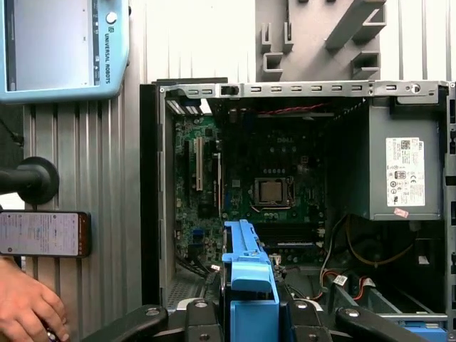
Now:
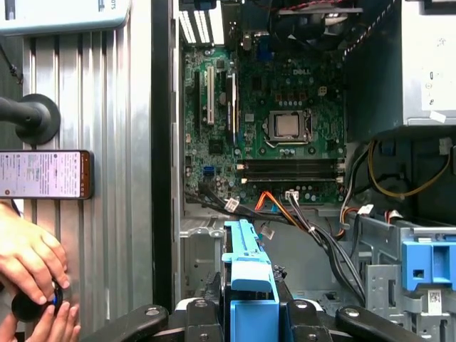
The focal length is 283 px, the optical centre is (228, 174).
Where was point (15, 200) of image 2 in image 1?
[19, 256]
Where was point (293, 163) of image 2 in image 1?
[277, 227]
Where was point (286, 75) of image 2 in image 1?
[271, 144]
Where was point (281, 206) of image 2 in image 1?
hidden
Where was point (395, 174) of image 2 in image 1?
[372, 236]
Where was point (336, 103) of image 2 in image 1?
[317, 170]
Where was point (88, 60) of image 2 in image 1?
[85, 126]
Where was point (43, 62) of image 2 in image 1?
[42, 127]
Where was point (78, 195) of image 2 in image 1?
[76, 254]
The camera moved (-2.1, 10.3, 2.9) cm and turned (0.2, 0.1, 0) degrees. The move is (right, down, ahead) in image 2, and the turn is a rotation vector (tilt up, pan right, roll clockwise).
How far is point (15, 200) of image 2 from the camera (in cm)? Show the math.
In image 1: (19, 256)
Lens distortion: small
Corrected for the turn = (19, 256) rotated by (-0.2, -0.1, 0) degrees = (18, 257)
Shift in y = 257 - 200 = 57 px
Pixels from centre = 257 - 174 = 83 px
Depth = (focal length × move down - pixels from centre × move ahead) / shift = (283 × 10.3 - 83 × 2.9) / 57 = (2914.9 - 240.7) / 57 = 2674.2 / 57 = 46.9 cm
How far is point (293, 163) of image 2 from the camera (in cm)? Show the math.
In image 1: (277, 227)
Lens distortion: small
Corrected for the turn = (277, 227) rotated by (-0.2, -0.1, 0) degrees = (277, 228)
Shift in y = 228 - 163 = 65 px
Pixels from centre = 228 - 174 = 54 px
Depth = (focal length × move down - pixels from centre × move ahead) / shift = (283 × 10.3 - 54 × 2.9) / 65 = (2914.9 - 156.6) / 65 = 2758.3 / 65 = 42.4 cm
